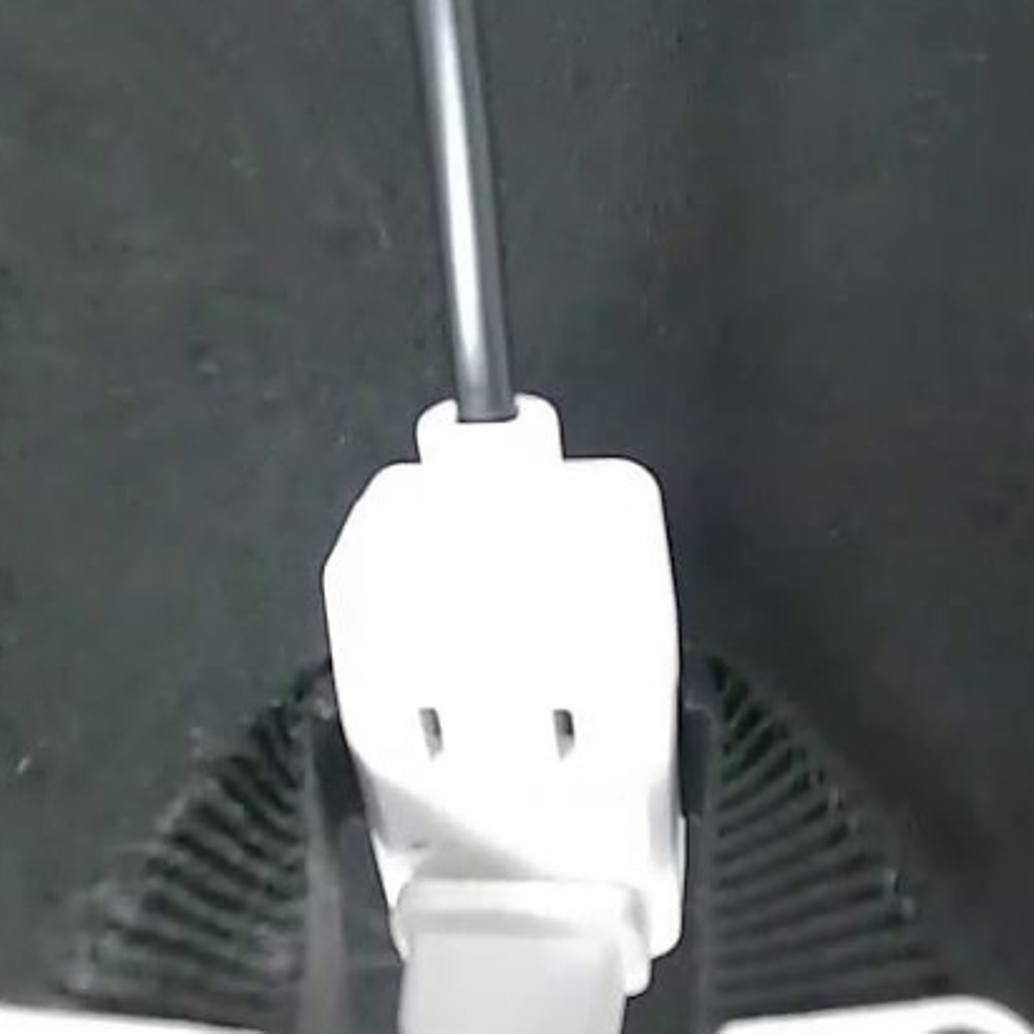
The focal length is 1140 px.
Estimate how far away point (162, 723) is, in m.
0.136
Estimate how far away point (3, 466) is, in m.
0.130
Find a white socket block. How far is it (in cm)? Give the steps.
Location: (499, 589)
Edge pixels: (497, 424), (507, 879)
Apparent size = sqrt((507 - 497)**2 + (879 - 424)**2) = 455 px
Physical size ~ 4.3 cm
Distance from the camera = focal length * physical size / apparent size = 1140 * 4.3 / 455 = 10.8 cm
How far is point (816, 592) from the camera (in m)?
0.138
